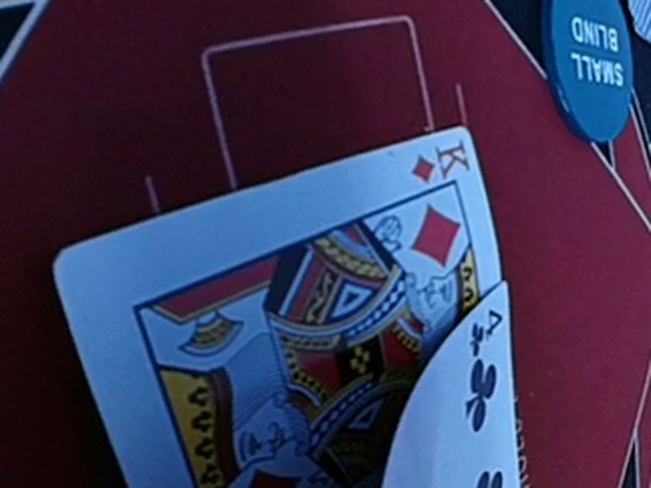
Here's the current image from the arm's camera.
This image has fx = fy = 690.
What distance is the point at <115, 182> from the camera at (centimetres)? Tell me briefly. Looks like 8.2 cm.
The point at <355, 148> or the point at <581, 194>, farther from camera? Tell me briefly. Probably the point at <581, 194>.
Depth estimate for the point at <510, 412>, please. (Unit: centimetres) Answer in a sentence. I'd say 14.1 cm.
Out of the point at <369, 15> and the point at <645, 454>, which is closer in? Tell me briefly. The point at <369, 15>, by the look of it.
So how far away from us is the point at <238, 345> in this picture (centimetres)? Tell me briefly. About 9.3 cm from the camera.
